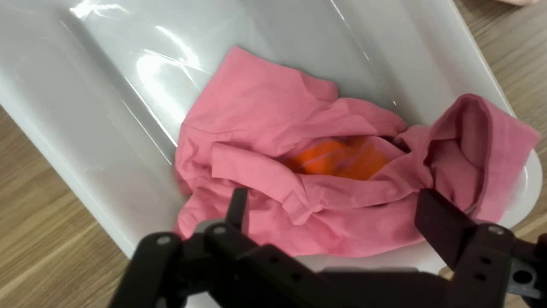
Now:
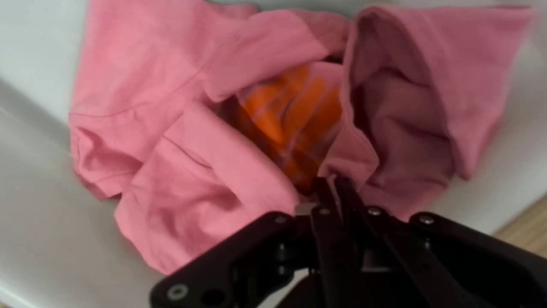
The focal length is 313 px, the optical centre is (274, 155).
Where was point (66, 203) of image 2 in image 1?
[155, 187]
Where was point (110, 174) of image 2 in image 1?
[196, 174]
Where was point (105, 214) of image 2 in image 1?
[177, 205]
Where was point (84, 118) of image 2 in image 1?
[193, 130]
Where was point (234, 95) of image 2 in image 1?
[309, 144]
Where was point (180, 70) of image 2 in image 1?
[274, 118]
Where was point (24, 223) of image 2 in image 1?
[134, 193]
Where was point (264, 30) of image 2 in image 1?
[344, 111]
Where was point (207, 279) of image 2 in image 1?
on the gripper
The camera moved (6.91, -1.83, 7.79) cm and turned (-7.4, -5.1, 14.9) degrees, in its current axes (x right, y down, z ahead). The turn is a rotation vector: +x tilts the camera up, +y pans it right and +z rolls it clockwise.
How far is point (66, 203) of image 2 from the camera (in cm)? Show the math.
Match in image 1: (155, 187)
Lens distortion: small
Without the rotation = (155, 187) rotated by (7.4, 5.1, -14.9) degrees = (193, 171)
Disparity in x = 193 − 66 = 127 px
Pixels from centre = 193 − 274 = -81 px
Depth = (focal length × move right − pixels from centre × move ahead) / disparity = (313 × 6.91 − (-81) × 7.79) / 127 = (2162.83 − (-630.99)) / 127 = 2793.82 / 127 = 22.0 cm
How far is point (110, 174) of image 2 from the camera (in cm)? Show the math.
Match in image 1: (196, 174)
Lens distortion: small
Without the rotation = (196, 174) rotated by (7.4, 5.1, -14.9) degrees = (227, 149)
Disparity in x = 227 − 110 = 117 px
Pixels from centre = 227 − 274 = -47 px
Depth = (focal length × move right − pixels from centre × move ahead) / disparity = (313 × 6.91 − (-47) × 7.79) / 117 = (2162.83 − (-366.13)) / 117 = 2528.96 / 117 = 21.6 cm
